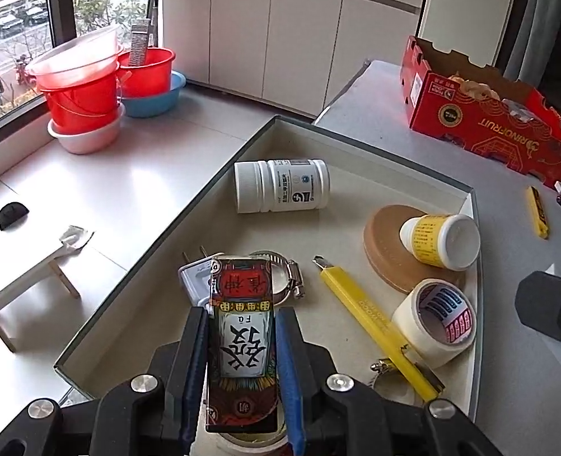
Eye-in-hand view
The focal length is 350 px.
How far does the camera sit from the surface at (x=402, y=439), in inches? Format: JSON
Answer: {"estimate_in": 2.6}
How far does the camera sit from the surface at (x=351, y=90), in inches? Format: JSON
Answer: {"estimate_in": 19.4}
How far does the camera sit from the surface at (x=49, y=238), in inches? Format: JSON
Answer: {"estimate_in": 24.8}
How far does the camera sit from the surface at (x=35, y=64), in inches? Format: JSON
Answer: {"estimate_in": 33.4}
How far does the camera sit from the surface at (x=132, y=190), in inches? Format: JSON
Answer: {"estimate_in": 41.4}
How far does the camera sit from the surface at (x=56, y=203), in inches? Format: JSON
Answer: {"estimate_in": 37.8}
